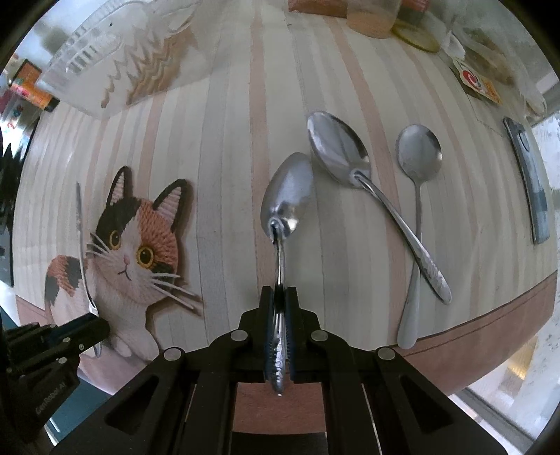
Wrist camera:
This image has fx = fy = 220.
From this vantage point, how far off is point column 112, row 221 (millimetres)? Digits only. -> 149
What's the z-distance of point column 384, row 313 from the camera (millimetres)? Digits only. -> 134
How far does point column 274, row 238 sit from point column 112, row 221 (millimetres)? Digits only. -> 146
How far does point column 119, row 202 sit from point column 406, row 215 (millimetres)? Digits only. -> 232
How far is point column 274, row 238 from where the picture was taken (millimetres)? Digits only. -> 136
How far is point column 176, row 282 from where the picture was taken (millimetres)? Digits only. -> 143
